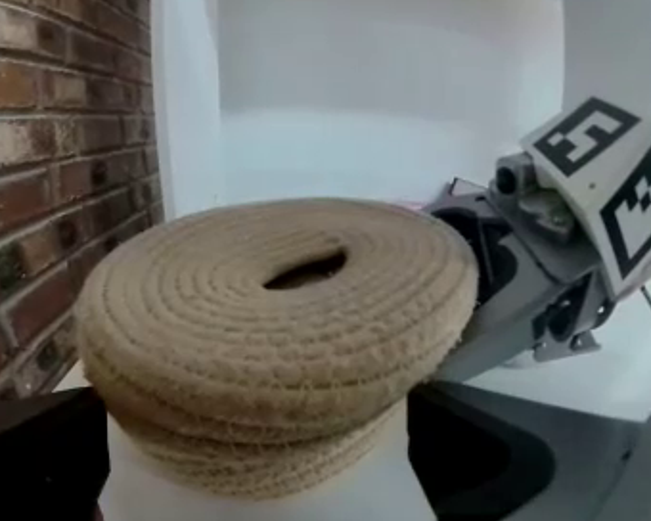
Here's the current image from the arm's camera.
Question: Depth reading at point (x=20, y=391)? I need it in centimeters. Tell me briefly.
Answer: That's 17.3 centimetres.

Question: Let me know the depth of point (x=487, y=165). I need it in centimeters. Tell me briefly.
Answer: 64.7 centimetres.

Question: Would you say point (x=267, y=186) sits under 34 centimetres away from the camera? Answer yes or no.
Answer: No.

Question: How far back from the lens is point (x=311, y=56)? I need it in centimeters. Tell me briefly.
Answer: It's about 50.5 centimetres away.

Question: Next, the distance between point (x=397, y=129) and point (x=426, y=163). I need it in centimeters. Tell me briefly.
Answer: Close to 10.1 centimetres.

Question: How far back from the lens is point (x=267, y=167)? I need it in centimeters. Tell me briefly.
Answer: The camera is 58.7 centimetres from point (x=267, y=167).

Question: What's the distance from my viewpoint to point (x=426, y=163)? I need it in centimeters. Tell me briefly.
Answer: 62.7 centimetres or so.

Question: How far is point (x=397, y=129) from where the picture was taken? I need it in centimeters. Tell me briefly.
Answer: It's 58.9 centimetres away.

